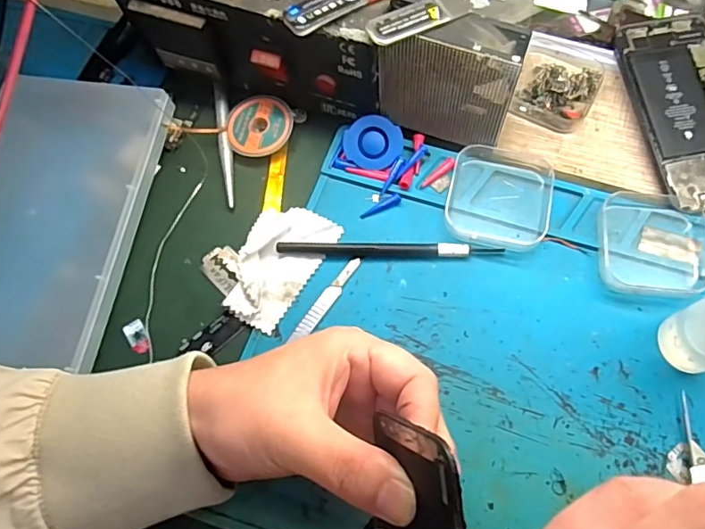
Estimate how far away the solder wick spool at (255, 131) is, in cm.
33.9
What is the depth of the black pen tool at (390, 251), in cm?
30.9
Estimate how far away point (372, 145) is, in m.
0.325
